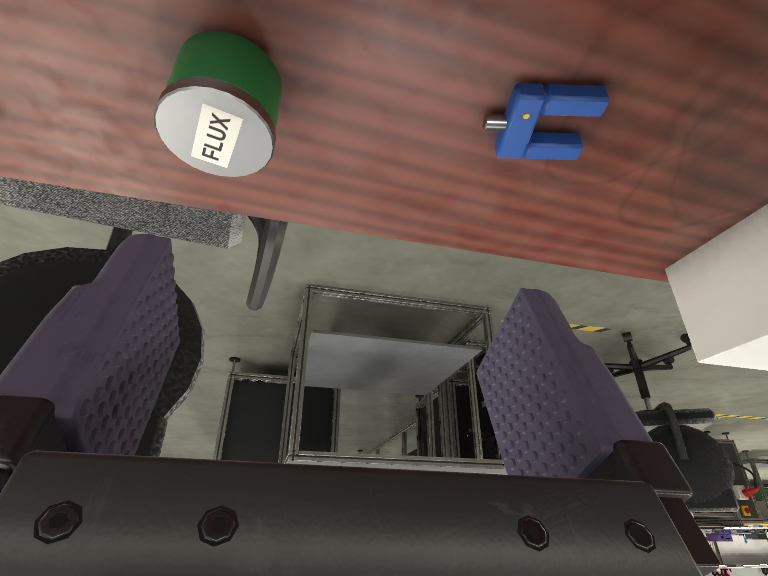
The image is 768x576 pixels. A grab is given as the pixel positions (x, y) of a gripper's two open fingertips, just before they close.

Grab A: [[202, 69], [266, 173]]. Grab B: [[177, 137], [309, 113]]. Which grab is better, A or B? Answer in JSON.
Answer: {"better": "B", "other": "finger_hits_object"}

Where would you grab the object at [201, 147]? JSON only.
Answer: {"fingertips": [[145, 67], [296, 127]]}

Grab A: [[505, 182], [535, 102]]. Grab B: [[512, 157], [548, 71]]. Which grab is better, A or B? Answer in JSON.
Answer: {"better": "B", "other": "finger_hits_object"}

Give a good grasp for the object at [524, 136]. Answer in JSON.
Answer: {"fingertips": [[520, 160], [556, 68]]}

